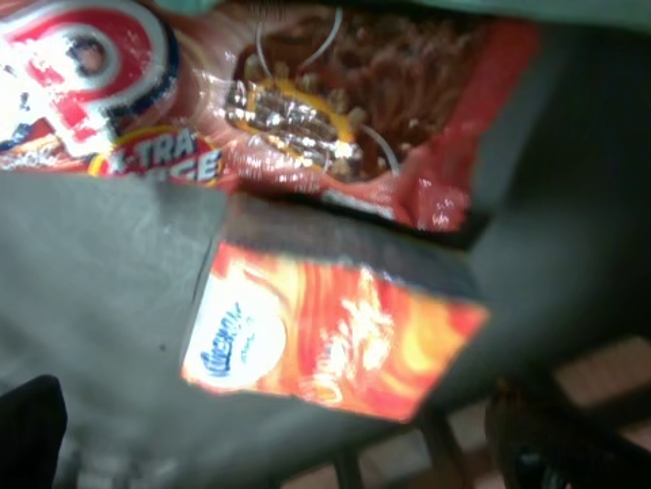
**Question:** Where does the wrapper at x=342, y=313 sit relative to the end effector, in its frame, along all three axes, in metres? Answer in JSON. Positive means right and up and forward.
**Answer:** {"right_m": 0.019, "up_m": 0.008, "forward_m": 0.022}

**Question:** For the red snack pack at x=330, y=102, what's the left/right correction for the gripper, in metres? Answer in JSON. Use signs: + is right.
**Answer:** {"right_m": 0.014}

**Question:** In the camera's picture, would you move the gripper up or down to point at the red snack pack at x=330, y=102? Answer in JSON.
**Answer:** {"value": "up"}

